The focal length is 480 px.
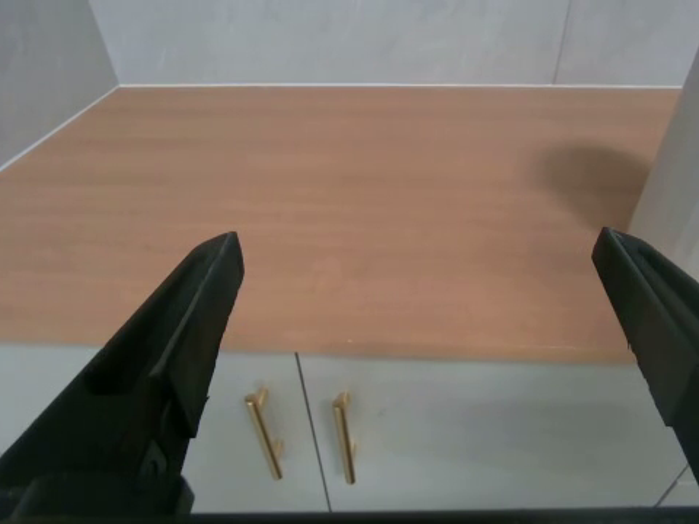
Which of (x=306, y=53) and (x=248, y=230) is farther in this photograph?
(x=306, y=53)

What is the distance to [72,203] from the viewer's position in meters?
0.579

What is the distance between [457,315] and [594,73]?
65.4 cm

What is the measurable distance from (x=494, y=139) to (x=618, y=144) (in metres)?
0.173

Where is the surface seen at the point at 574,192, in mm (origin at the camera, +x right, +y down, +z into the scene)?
(267, -82, 542)

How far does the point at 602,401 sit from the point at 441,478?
0.229m

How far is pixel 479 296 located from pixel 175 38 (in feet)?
2.404

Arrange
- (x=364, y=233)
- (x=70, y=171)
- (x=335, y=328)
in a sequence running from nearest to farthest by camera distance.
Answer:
(x=335, y=328) < (x=364, y=233) < (x=70, y=171)

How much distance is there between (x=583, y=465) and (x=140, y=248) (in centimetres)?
53.4

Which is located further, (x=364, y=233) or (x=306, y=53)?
(x=306, y=53)

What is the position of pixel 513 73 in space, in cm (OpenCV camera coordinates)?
(29.2, -33.6, 82.2)

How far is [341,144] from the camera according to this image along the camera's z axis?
67.0cm

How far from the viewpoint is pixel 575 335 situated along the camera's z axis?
1.211 feet

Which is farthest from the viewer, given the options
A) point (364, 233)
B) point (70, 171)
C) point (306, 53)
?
point (306, 53)

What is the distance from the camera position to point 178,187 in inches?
23.43

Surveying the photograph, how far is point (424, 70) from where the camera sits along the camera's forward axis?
0.835 m

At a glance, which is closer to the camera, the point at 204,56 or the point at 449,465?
the point at 449,465

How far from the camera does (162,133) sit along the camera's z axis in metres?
0.732

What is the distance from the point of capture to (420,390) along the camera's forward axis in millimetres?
421

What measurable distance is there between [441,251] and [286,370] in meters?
0.187

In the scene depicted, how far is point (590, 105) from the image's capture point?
2.474 feet

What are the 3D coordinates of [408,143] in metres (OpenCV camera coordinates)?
(0.085, -0.168, 0.666)

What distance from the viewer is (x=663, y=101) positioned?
2.502 ft
